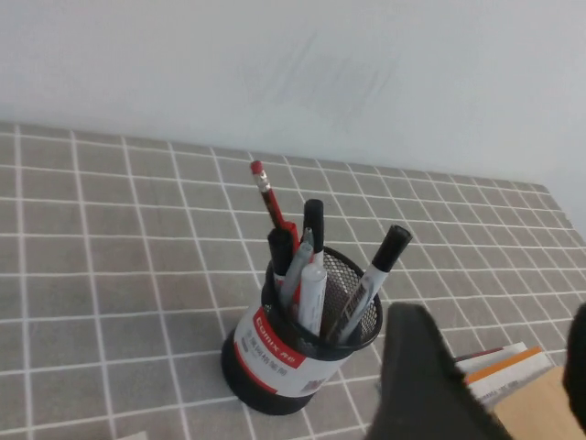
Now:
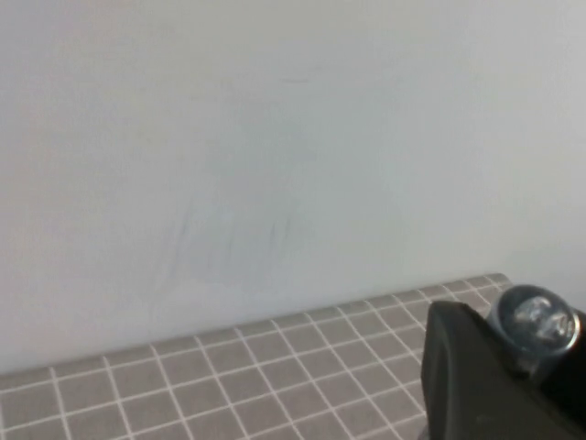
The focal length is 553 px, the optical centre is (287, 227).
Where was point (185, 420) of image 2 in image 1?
hidden
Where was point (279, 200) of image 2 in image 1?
[396, 47]
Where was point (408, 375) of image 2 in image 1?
[454, 239]
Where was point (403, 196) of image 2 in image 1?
[495, 81]
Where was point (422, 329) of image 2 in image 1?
[470, 208]
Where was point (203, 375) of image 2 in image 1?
[289, 186]
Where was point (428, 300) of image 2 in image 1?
[478, 187]
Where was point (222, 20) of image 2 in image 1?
out of view
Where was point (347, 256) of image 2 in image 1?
[427, 124]
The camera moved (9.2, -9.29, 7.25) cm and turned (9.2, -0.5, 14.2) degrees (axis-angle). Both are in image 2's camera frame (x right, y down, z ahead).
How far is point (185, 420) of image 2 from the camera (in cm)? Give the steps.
In image 1: hidden, so can't triangulate
Depth by eye: about 50.3 cm
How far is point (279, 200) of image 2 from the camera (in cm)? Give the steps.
In image 1: (396, 47)
Lens distortion: small
Without the rotation = (396, 47) rotated by (-9.2, 0.5, -14.2) degrees = (361, 119)
Parallax in x = 361 - 279 = 82 px
Pixels from centre = 361 - 287 = 74 px
Depth = (focal length * move right - pixels from centre * move ahead) / parallax = (553 * 9.2 - 74 * 7.25) / 82 = (5087.6 - 536.5) / 82 = 4551.1 / 82 = 55.5 cm
